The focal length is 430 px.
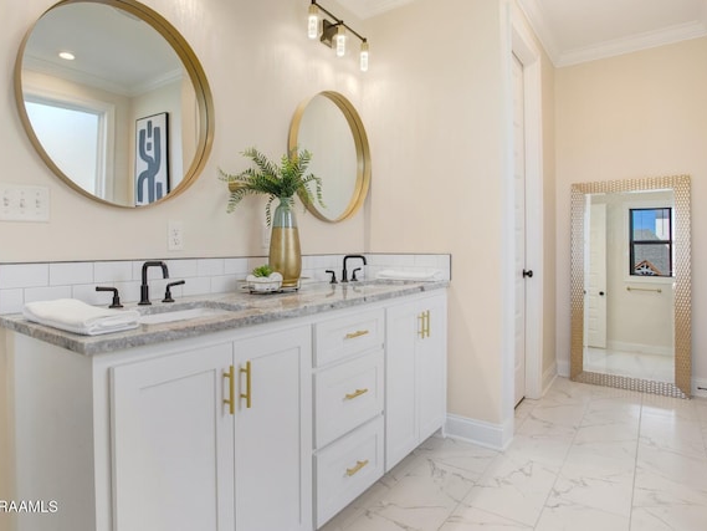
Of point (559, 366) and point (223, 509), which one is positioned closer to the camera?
point (223, 509)

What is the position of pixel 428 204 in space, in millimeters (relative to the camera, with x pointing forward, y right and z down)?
(2588, 441, -361)

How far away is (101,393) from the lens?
944 millimetres

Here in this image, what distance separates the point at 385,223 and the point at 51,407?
2.04m

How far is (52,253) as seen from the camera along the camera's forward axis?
1.37 metres

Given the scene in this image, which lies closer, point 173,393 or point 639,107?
point 173,393

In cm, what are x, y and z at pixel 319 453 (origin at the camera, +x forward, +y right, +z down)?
(155, -12, 67)

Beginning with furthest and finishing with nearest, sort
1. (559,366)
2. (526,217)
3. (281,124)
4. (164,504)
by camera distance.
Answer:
(559,366) > (526,217) > (281,124) > (164,504)

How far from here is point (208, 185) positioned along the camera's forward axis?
1.83m

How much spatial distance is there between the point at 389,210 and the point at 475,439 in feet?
4.66

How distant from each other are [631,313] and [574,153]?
136 centimetres

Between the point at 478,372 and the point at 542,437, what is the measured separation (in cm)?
54

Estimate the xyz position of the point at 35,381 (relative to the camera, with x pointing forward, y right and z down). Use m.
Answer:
(1.14, -0.85, 0.31)

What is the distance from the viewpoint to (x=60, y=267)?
1.38 metres

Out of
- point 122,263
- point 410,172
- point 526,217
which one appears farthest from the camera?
point 526,217

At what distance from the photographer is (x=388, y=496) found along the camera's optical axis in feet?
6.23

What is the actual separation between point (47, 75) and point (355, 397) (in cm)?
154

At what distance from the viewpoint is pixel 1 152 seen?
49.5 inches

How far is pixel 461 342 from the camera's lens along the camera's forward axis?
8.18ft

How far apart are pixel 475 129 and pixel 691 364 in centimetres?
243

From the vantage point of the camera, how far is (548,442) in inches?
96.2

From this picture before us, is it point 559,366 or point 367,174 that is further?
point 559,366

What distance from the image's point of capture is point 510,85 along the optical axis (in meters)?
2.40
